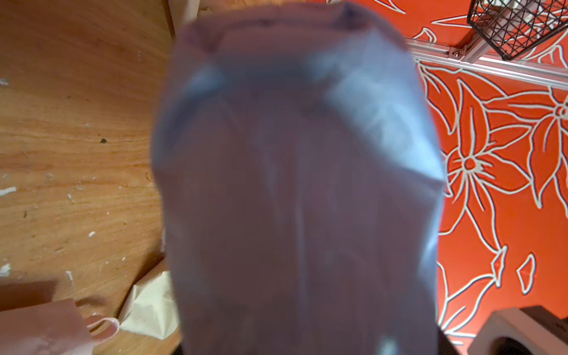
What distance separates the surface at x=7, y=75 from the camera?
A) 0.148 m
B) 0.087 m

A)

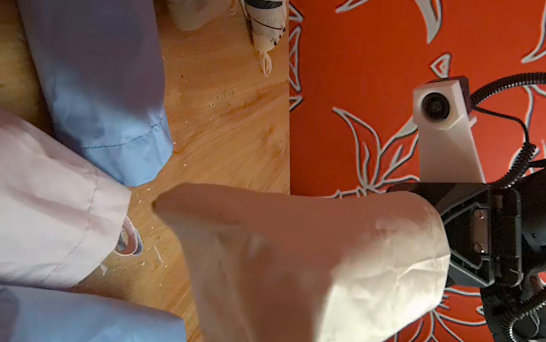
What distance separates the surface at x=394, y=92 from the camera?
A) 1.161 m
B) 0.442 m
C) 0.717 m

C)

